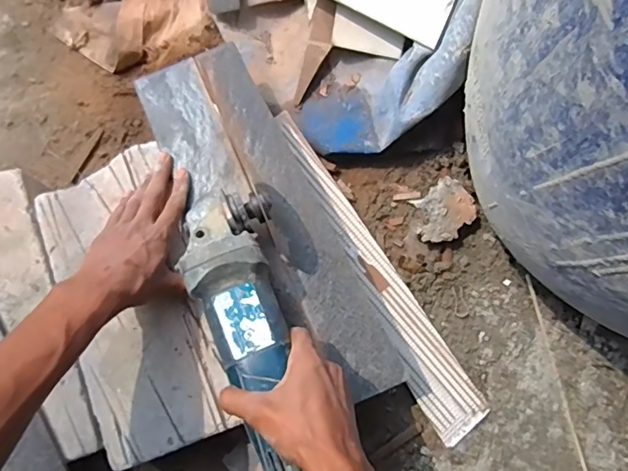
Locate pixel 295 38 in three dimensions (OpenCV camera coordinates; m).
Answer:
(-0.022, -0.235, 0.598)

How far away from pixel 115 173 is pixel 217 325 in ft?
0.725

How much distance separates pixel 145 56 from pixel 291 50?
18.5 centimetres

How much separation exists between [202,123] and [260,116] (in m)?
0.063

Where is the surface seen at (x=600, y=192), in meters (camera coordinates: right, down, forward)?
(0.165, -0.025, 0.288)

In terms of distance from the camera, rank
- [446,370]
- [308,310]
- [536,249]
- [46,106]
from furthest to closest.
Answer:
[46,106], [446,370], [308,310], [536,249]

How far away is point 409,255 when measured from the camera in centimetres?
56.2

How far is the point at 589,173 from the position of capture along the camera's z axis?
290mm

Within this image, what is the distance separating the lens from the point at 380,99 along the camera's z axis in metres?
0.547

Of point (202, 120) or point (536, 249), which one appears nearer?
point (536, 249)

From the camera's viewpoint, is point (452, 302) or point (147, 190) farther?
point (452, 302)

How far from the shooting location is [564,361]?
0.519 meters

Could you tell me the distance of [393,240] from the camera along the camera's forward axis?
57.9cm

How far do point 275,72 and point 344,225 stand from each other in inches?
8.30

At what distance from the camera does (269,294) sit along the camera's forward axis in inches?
17.15

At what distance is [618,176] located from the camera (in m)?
0.268

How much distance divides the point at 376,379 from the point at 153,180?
29.3 cm

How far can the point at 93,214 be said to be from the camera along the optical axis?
52.6 centimetres

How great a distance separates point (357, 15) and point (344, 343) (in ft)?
1.166

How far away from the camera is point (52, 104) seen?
0.635 m

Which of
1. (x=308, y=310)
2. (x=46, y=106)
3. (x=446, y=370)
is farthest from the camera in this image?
(x=46, y=106)

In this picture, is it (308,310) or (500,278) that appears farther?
(500,278)

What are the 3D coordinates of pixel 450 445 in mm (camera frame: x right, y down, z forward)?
(142, 218, 521)
